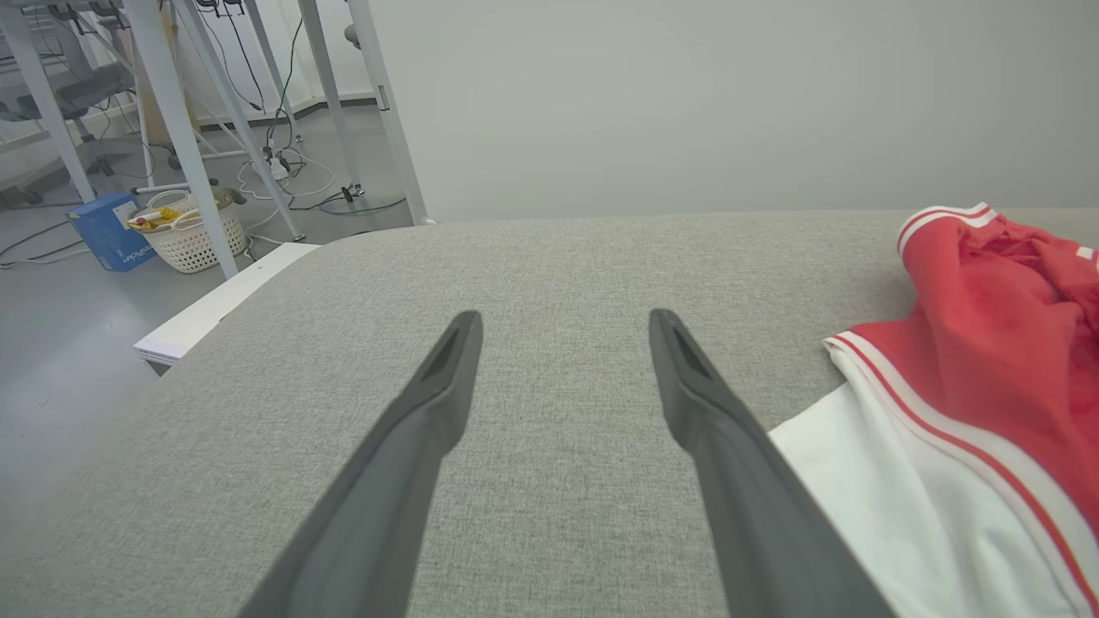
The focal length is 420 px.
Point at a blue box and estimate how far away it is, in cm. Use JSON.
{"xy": [107, 236], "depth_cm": 113.3}
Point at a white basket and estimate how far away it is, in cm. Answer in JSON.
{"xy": [185, 236], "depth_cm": 107.6}
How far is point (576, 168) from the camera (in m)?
0.621
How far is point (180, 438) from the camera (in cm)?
23.5
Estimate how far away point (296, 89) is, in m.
2.600
